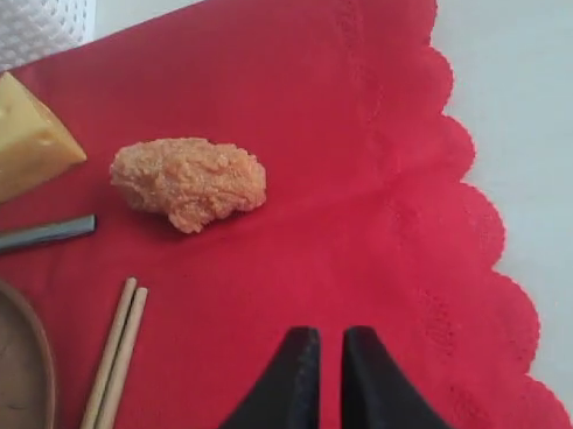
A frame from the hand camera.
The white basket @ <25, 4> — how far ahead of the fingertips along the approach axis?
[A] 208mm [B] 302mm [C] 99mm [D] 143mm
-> A
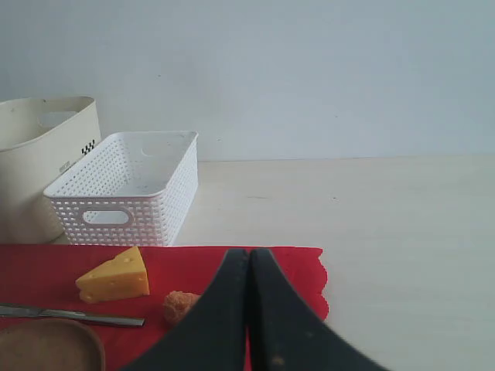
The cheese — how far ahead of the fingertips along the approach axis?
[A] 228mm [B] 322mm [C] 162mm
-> A
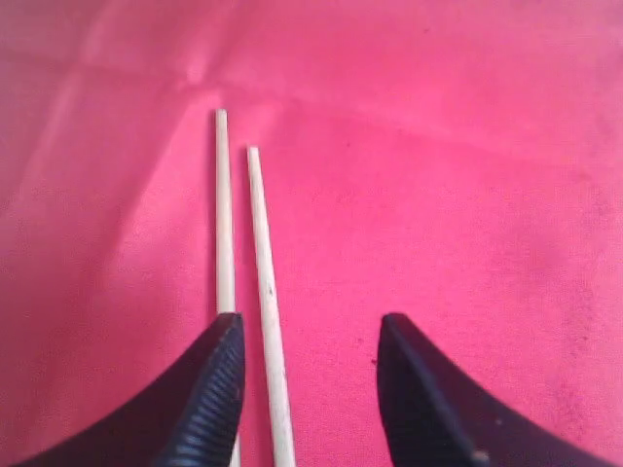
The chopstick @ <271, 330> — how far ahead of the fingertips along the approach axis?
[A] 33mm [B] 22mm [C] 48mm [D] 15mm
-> C
